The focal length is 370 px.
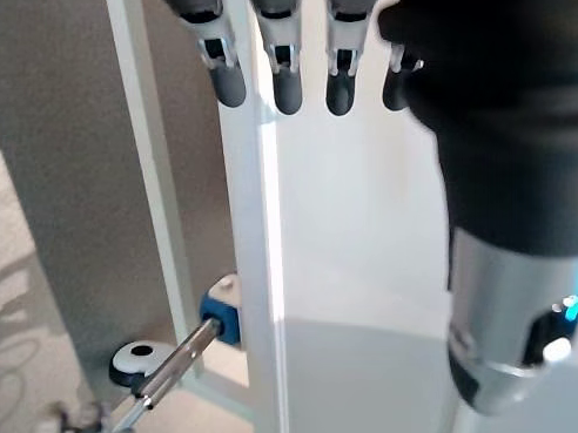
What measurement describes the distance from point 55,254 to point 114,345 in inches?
7.87

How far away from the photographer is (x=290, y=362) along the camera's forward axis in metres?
0.236

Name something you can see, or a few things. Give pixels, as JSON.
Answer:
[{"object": "white bed post", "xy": [251, 282]}, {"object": "crank rod", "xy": [177, 363]}]

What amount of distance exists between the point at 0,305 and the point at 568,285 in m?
0.664

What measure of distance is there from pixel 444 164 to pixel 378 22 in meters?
0.027

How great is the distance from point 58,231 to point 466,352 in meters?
0.636

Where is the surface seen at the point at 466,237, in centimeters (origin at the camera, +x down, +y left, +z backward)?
(0.4, -3.1, -6.1)

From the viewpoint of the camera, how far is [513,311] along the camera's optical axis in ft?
0.198

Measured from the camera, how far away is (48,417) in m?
0.204

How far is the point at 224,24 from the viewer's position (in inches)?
4.97

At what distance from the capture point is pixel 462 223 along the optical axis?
0.061m

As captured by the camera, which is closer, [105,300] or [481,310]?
[481,310]

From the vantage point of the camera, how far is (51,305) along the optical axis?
58.9 centimetres

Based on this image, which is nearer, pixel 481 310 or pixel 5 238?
pixel 481 310

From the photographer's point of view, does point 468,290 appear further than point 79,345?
No

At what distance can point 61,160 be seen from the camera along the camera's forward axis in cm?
57.6

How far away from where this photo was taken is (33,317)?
573 millimetres

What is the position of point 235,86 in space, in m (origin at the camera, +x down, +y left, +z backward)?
(-0.053, 0.021, -0.156)
